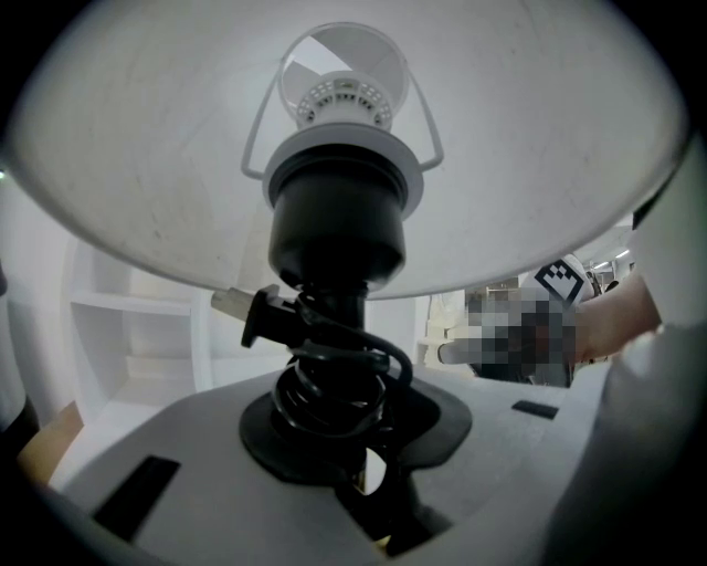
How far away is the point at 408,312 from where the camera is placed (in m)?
0.686

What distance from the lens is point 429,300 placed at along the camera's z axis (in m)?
1.290

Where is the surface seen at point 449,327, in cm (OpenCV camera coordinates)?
(72.0, 34.8, 114.7)

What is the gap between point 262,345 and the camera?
49.5 centimetres

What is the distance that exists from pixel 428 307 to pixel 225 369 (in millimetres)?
1313

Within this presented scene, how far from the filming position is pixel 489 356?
14.5cm

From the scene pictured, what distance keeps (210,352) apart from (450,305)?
179.2cm

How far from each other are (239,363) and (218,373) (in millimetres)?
72

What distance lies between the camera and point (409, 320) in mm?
679

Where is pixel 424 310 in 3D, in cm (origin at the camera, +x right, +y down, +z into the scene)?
(54.5, 21.7, 122.7)

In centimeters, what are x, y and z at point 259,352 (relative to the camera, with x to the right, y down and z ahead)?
(-31.5, 23.1, 48.4)

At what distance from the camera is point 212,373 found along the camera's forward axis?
1.200ft

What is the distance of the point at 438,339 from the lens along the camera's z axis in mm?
1123

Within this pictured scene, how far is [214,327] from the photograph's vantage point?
40.3cm

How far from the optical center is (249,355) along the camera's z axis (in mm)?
459

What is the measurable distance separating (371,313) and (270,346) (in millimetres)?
495
